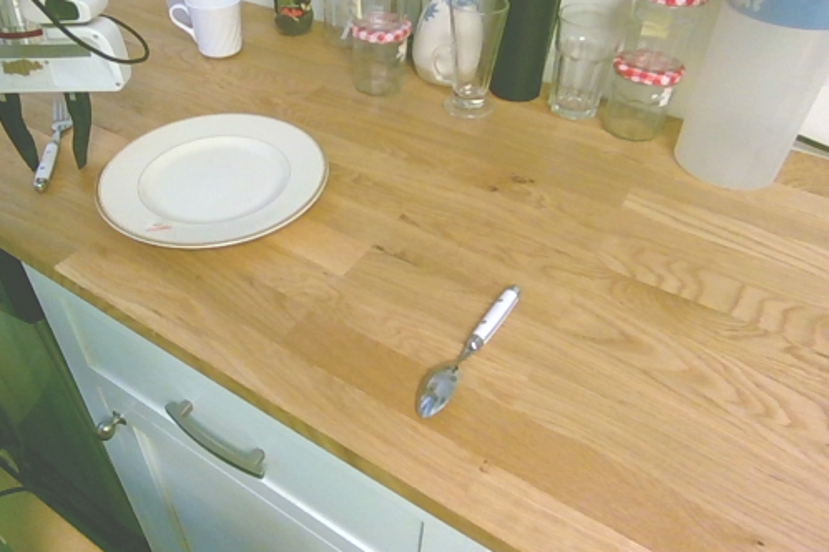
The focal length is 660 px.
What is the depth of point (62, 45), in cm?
69.4
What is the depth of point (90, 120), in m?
0.757
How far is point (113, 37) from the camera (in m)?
0.700
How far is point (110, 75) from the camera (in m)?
0.708
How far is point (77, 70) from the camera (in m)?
0.706
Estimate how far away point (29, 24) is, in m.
0.673
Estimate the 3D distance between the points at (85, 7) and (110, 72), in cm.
7.2
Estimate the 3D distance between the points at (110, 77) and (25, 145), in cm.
14.6
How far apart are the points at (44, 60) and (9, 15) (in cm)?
6.0
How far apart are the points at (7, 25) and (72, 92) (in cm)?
9.4
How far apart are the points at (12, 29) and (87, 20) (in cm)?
7.7
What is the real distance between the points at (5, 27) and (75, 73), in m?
0.077
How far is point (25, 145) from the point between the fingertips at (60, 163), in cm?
4.2
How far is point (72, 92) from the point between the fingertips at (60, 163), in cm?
10.1
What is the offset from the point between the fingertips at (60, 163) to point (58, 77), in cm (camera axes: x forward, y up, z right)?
-7.2, 8.8, 3.1
